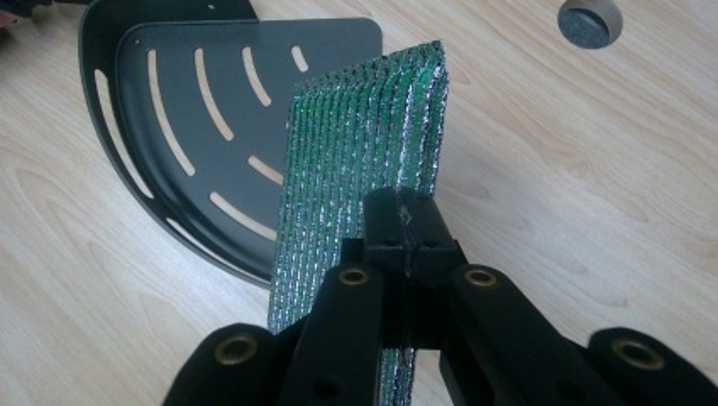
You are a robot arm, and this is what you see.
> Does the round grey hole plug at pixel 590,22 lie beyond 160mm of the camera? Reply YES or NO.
YES
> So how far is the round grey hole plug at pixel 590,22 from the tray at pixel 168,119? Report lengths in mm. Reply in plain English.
Estimated: 346mm.
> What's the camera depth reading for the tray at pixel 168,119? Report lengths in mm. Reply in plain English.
Roughly 293mm from the viewpoint.
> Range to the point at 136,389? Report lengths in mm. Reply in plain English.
Approximately 260mm.
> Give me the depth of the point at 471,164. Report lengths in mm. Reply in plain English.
Its depth is about 276mm.
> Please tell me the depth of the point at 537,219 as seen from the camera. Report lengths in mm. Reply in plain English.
It's 266mm away.
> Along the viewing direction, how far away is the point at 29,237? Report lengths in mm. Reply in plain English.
About 284mm from the camera.
